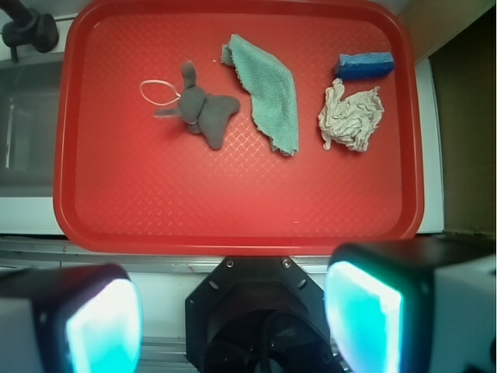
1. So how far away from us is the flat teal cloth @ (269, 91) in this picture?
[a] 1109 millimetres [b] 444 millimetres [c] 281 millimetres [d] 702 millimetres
[c] 281 millimetres
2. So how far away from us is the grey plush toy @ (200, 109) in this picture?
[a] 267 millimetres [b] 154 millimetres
[a] 267 millimetres
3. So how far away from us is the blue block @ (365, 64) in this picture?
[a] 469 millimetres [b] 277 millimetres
[b] 277 millimetres
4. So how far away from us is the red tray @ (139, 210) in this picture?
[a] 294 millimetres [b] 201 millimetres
[a] 294 millimetres
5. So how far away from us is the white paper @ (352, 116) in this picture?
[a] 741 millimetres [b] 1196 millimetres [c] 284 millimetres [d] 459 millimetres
[c] 284 millimetres
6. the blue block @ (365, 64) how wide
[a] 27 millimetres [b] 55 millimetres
[a] 27 millimetres
